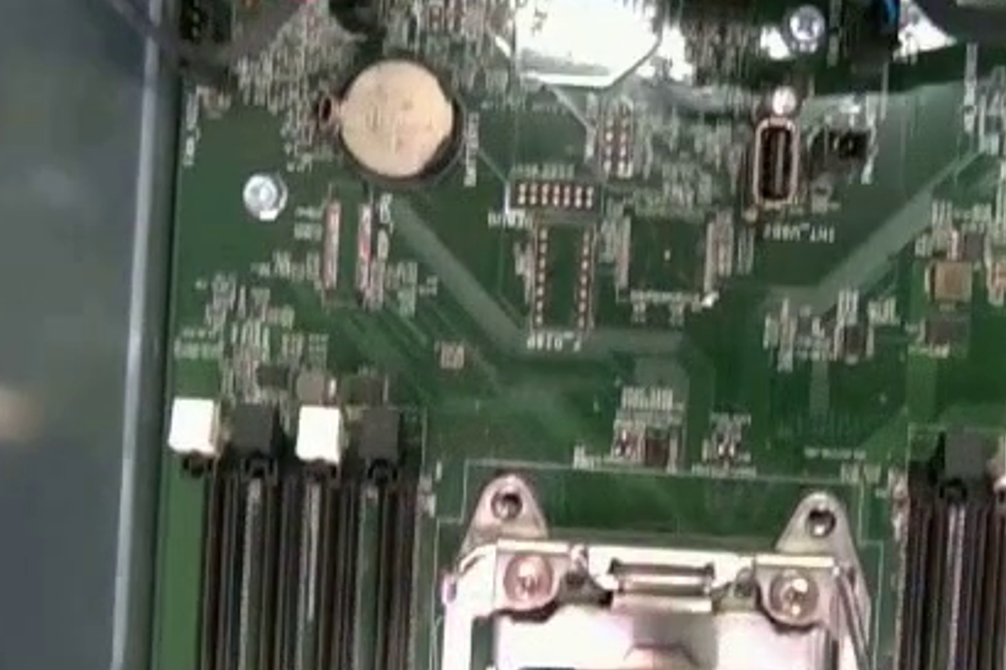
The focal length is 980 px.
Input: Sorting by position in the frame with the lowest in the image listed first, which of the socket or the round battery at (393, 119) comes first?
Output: the socket
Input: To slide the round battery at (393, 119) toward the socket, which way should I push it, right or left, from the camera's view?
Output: right
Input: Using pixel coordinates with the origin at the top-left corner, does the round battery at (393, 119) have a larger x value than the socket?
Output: no
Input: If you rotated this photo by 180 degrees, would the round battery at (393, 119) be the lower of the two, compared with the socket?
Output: yes
